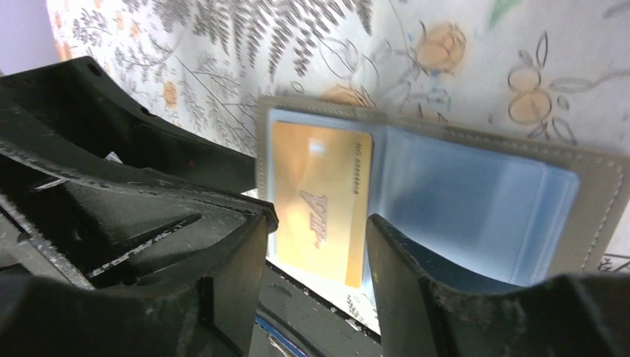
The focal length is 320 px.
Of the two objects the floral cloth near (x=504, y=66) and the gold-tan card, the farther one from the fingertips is the floral cloth.
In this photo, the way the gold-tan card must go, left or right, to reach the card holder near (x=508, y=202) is right.
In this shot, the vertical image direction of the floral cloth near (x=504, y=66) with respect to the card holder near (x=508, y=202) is up.
